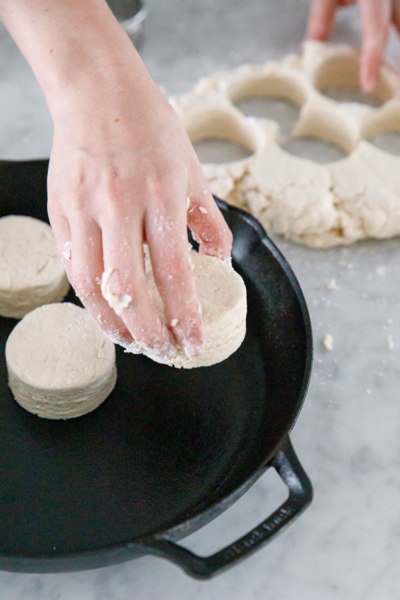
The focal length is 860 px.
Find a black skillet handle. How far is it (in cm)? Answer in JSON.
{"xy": [256, 535], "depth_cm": 44.8}
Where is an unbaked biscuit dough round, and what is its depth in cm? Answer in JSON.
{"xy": [213, 311], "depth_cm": 48.3}
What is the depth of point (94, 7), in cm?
50.6
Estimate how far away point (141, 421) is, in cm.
55.0
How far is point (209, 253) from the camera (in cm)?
50.6
